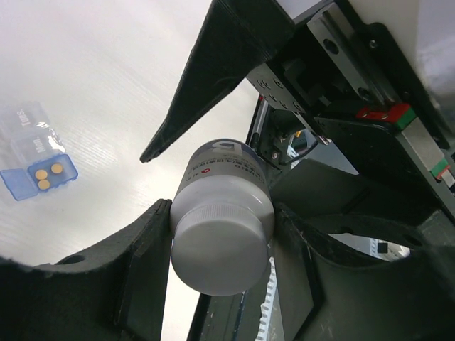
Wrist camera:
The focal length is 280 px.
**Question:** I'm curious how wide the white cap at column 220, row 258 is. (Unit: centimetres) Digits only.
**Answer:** 3.6

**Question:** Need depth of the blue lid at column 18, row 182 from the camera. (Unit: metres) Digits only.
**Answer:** 0.234

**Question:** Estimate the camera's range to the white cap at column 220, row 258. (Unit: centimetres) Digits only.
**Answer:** 10.8

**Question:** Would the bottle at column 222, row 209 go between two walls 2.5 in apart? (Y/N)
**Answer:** Y.

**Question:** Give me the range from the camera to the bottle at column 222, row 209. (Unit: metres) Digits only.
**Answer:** 0.106

